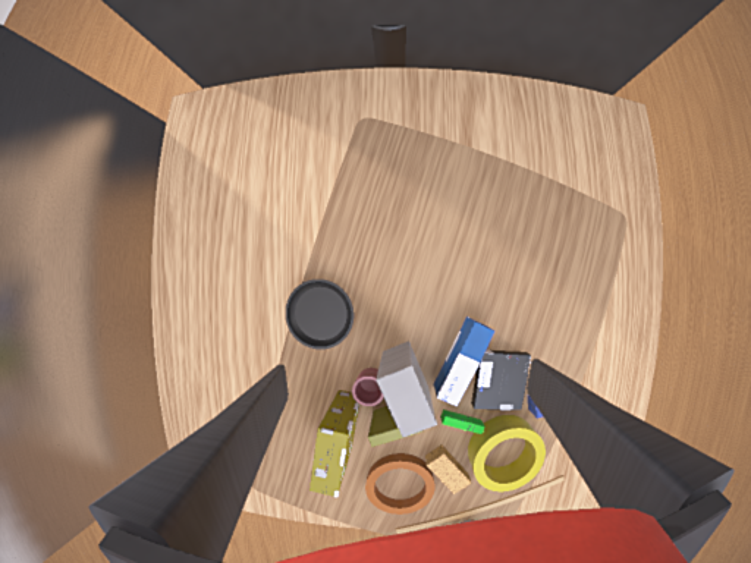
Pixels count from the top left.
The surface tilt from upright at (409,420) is 90 deg.
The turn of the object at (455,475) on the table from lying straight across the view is 50 deg.
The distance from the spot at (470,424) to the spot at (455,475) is 83 millimeters.
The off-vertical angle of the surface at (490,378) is 90 deg.
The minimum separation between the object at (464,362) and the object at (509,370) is 8 millimeters.
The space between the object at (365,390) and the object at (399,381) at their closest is 11 millimeters.
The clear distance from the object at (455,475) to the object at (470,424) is 41 millimeters.
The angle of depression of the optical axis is 86 deg.
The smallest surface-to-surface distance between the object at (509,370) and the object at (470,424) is 19 millimeters.
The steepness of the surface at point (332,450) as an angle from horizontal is 0 deg.
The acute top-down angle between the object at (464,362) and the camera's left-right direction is 66 deg.
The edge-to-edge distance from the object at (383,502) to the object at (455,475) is 7 millimeters.
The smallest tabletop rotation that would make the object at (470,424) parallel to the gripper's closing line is 19 deg.
